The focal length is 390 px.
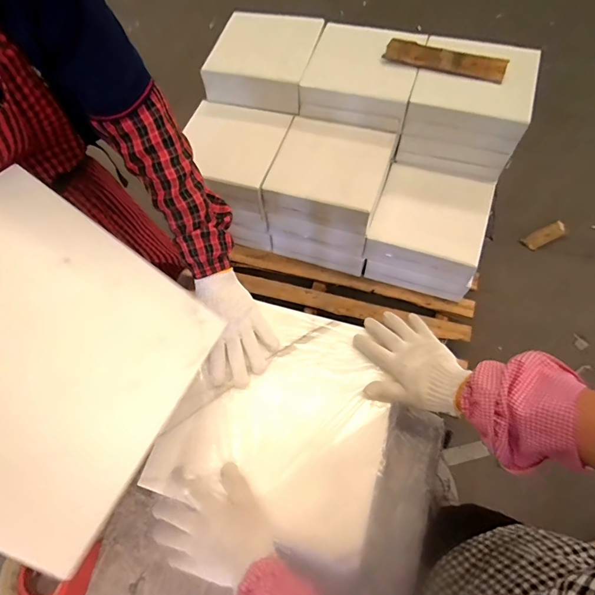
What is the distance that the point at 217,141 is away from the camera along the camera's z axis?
120.7 cm

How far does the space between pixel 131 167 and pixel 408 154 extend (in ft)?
3.199

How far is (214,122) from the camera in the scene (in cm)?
123.5

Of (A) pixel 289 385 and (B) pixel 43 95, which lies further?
(A) pixel 289 385

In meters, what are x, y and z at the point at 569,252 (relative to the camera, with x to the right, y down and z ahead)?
(1.034, -0.171, 1.489)

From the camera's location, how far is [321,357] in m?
0.593

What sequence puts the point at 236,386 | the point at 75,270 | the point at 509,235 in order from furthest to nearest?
the point at 509,235 → the point at 236,386 → the point at 75,270

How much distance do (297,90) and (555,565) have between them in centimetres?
125.4

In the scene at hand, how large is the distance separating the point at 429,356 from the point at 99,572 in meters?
0.555

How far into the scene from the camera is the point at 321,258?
1324 mm

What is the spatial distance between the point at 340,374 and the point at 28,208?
0.443m

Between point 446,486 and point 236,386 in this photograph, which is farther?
point 446,486

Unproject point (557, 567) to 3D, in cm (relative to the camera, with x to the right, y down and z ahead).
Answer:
(31.8, 33.0, 47.9)

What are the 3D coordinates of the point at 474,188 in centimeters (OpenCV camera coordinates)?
(54.4, -33.4, 120.4)

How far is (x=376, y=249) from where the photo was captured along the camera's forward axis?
1165 millimetres

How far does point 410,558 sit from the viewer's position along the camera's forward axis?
55.4 cm

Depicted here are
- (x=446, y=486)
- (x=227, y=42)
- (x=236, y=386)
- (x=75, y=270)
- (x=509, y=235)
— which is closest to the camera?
(x=75, y=270)

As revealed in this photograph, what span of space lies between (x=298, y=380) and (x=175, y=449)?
0.639 ft

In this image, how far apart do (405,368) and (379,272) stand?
749mm

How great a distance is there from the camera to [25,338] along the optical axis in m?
0.409

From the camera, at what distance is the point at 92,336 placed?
442 millimetres

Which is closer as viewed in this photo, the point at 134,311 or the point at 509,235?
the point at 134,311

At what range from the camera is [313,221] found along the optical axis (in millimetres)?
1164
